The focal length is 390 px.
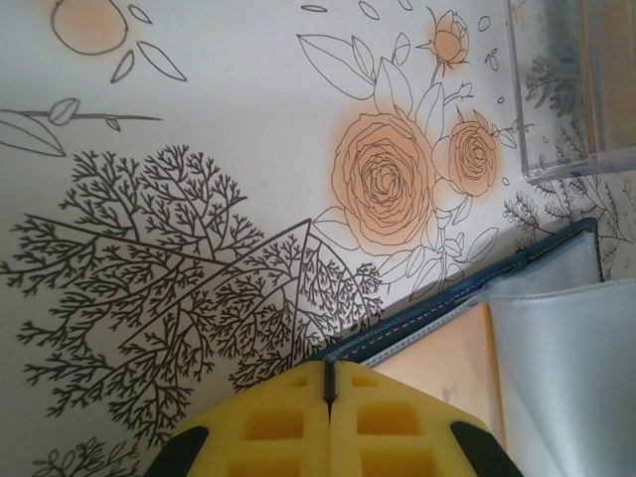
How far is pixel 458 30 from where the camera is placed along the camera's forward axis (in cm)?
13.0

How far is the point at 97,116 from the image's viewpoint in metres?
0.072

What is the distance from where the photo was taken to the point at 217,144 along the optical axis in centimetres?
8.5

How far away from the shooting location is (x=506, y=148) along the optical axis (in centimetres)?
14.5

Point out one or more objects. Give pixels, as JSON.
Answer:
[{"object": "clear plastic box", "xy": [571, 88]}]

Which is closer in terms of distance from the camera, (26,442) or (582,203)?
(26,442)

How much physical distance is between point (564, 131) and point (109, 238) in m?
0.183

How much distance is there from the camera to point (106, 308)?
0.240 feet

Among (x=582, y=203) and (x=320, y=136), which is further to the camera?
(x=582, y=203)

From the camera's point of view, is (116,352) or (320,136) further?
(320,136)

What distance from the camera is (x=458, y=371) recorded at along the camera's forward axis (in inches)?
4.81

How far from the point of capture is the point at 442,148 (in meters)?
0.125

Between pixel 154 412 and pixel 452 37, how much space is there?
13.8 centimetres

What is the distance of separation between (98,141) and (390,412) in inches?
2.93

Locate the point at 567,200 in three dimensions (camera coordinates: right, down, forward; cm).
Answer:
(11.0, -1.7, 17.1)

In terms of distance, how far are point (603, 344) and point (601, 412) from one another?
2.5 centimetres

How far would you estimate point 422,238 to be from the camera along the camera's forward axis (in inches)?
4.73

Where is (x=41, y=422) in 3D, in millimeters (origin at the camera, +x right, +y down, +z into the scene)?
(-49, 32, 68)
